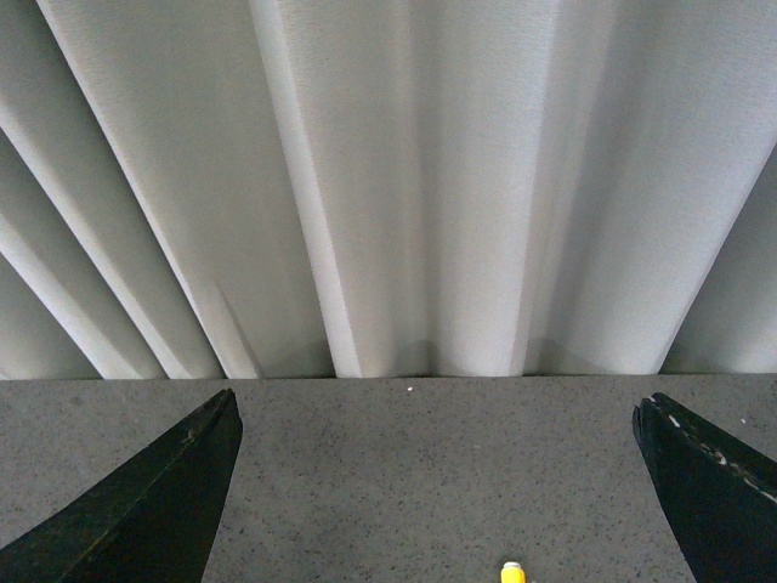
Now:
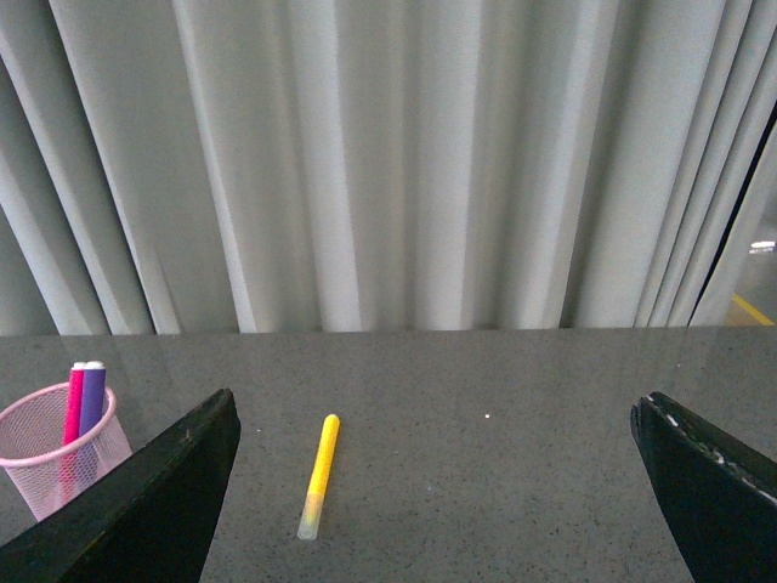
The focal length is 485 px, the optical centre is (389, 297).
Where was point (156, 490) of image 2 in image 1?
on the gripper
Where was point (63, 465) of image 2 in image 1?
out of view
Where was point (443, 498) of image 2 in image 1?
out of view
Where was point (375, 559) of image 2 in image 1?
out of view
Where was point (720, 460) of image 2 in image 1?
on the gripper
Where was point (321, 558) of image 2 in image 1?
out of view
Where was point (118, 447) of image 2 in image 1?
out of view
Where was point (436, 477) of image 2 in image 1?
out of view
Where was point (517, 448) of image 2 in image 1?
out of view
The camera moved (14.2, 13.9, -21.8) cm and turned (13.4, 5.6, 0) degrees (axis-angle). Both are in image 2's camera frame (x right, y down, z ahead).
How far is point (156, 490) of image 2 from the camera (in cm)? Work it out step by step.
Same point in image 1: it moves with the camera, so can't triangulate
Depth by eye ≈ 7.1 cm
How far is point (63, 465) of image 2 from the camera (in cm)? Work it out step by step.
Same point in image 1: out of view, so can't triangulate
Depth by eye ≈ 35.3 cm
